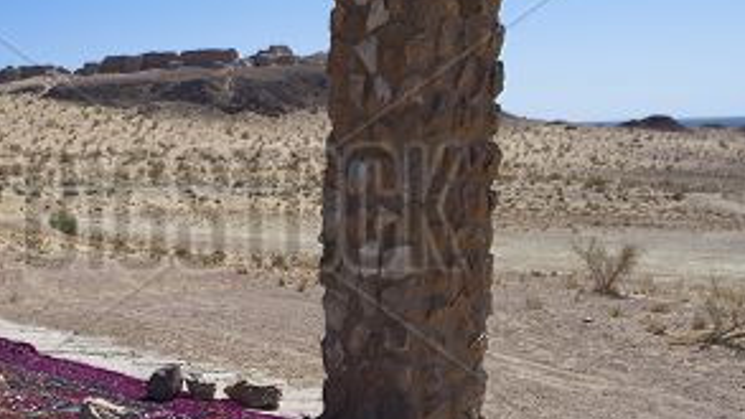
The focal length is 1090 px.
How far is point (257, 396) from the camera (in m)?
5.246
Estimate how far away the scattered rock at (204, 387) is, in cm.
542.2
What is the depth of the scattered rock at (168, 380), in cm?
545.7
